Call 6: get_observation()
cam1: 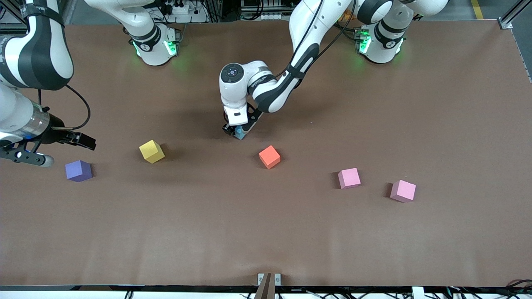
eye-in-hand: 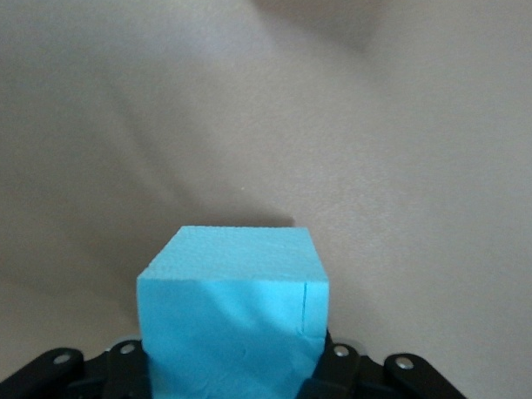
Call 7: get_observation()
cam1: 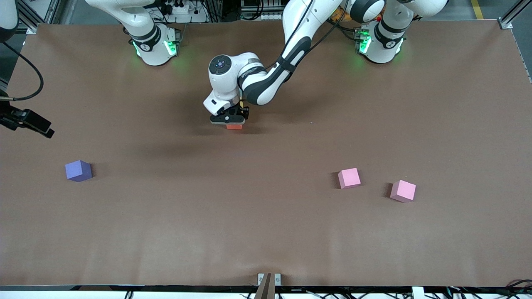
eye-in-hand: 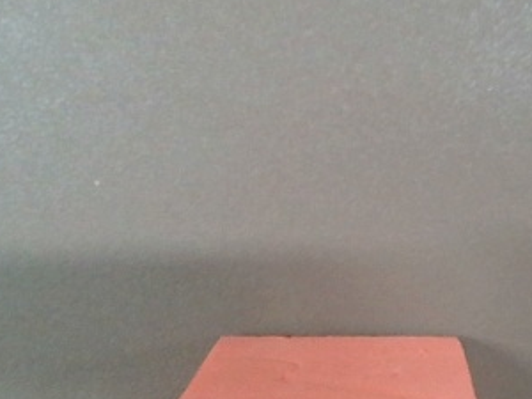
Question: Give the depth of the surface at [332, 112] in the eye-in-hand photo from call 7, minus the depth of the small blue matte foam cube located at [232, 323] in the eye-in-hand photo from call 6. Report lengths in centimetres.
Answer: 6.0 cm

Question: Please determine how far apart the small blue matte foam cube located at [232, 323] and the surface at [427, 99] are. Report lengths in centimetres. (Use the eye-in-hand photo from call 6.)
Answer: Approx. 13.5 cm

